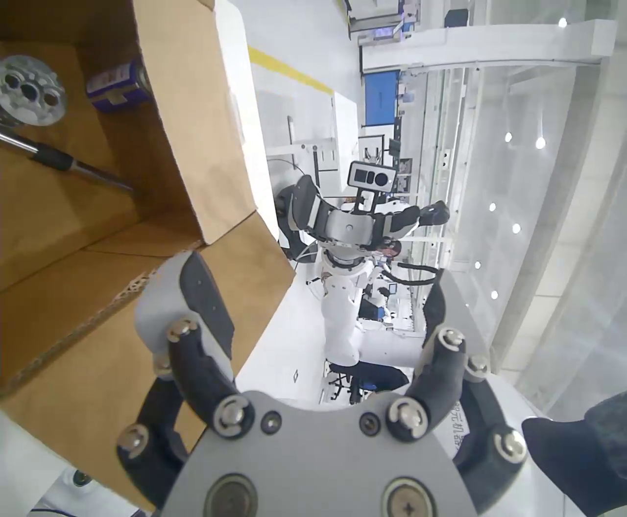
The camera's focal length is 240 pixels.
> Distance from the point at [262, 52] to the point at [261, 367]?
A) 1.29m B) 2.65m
B) 2.65m
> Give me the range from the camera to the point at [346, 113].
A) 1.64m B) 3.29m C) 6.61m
A) 1.64m
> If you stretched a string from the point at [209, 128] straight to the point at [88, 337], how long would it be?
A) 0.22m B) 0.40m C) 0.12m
A) 0.22m
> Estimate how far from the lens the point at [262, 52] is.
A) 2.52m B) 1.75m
B) 1.75m
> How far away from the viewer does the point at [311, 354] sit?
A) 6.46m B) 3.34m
B) 3.34m
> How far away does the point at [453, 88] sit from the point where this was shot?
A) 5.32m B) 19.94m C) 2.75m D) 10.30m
A) 5.32m
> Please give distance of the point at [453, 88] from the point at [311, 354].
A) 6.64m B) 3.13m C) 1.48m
A) 6.64m
